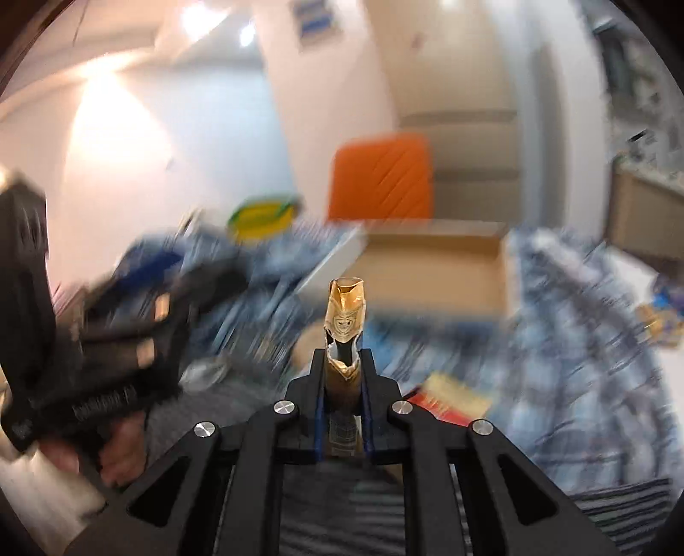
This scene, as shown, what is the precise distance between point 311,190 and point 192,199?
1483mm

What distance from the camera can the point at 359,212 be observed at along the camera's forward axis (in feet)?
2.543

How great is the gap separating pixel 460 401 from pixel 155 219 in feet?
9.356

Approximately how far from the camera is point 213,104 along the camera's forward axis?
219.1 cm

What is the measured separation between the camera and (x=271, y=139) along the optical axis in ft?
9.776

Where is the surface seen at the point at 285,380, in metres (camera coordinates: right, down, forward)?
(-0.054, 0.088, 0.237)

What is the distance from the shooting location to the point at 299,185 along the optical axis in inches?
73.60

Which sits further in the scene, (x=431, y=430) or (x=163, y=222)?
(x=163, y=222)

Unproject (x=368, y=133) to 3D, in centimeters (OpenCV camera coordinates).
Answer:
(16.8, -97.2, 143.9)

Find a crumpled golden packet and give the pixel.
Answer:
[345,317]

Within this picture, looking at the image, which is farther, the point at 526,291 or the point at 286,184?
the point at 286,184

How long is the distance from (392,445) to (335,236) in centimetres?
48.6

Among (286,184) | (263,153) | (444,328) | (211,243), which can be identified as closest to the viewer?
(444,328)

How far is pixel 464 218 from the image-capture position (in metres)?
1.032

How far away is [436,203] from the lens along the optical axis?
1053 millimetres

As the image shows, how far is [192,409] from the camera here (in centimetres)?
19.4

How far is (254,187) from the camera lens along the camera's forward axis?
9.832 ft

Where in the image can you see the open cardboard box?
(432, 274)

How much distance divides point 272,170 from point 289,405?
3568mm
